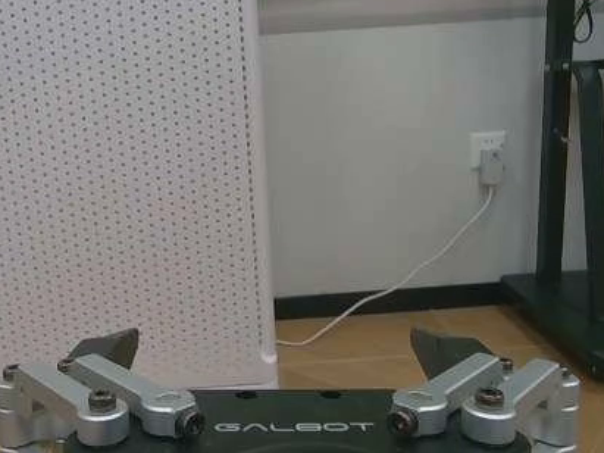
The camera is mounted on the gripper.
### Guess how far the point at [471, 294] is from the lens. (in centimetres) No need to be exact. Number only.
149

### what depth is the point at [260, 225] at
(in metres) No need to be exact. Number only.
0.88

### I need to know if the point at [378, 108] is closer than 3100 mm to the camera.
Yes.

